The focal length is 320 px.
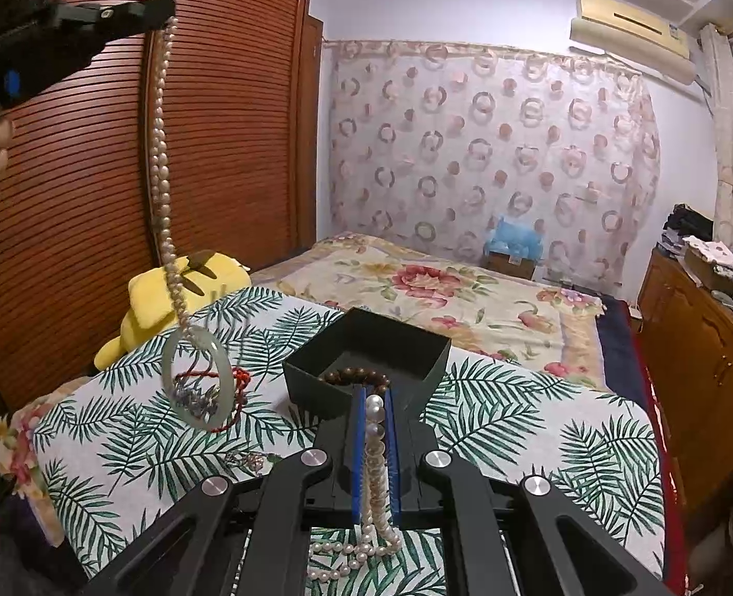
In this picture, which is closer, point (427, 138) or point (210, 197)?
point (210, 197)

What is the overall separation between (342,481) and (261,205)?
1.326m

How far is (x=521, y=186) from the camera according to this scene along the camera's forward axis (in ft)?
5.893

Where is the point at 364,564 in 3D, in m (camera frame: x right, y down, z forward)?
(-0.003, 0.191, 0.171)

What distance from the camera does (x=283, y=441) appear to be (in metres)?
0.275

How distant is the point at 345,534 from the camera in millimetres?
194

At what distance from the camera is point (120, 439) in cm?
24.4

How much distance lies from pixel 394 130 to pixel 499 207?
88.7 centimetres

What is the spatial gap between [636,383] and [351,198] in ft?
7.047

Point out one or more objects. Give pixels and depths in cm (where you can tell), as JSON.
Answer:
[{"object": "black box", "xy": [371, 357], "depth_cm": 38.6}, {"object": "palm-print cloth", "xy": [507, 418], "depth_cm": 29.7}, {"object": "pale green bangle", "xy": [199, 376]}, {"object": "brown bead bracelet", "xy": [355, 376]}, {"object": "bead strand", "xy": [162, 174]}, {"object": "white pearl necklace", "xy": [374, 465]}]

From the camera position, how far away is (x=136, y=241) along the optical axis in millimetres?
794

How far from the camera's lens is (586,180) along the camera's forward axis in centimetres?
154.6

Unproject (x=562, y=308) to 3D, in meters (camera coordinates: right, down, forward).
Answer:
(0.788, 0.033, 1.109)

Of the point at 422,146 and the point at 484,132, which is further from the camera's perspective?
the point at 422,146

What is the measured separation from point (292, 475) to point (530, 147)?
7.066 ft

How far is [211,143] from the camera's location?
0.924 meters

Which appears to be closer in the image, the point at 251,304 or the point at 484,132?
the point at 251,304

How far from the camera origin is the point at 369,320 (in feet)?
1.239
